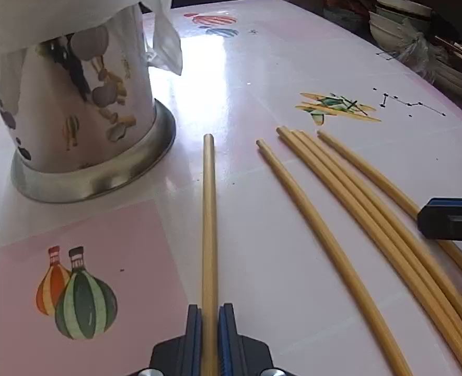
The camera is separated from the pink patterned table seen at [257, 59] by 31.0 centimeters.
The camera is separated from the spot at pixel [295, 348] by 11.7 centimeters.
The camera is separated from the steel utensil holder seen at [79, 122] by 15.1 centimeters.
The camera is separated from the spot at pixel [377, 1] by 66.6 centimeters.
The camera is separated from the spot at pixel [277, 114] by 23.6 centimeters.
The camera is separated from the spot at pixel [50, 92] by 13.3 centimeters.
